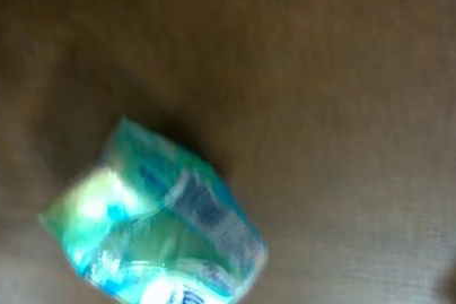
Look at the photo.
the pale green printed plastic packet at column 149, row 224 z distance from camera = 10.8 centimetres.
the pale green printed plastic packet at column 149, row 224 width (real) = 5.8 centimetres.
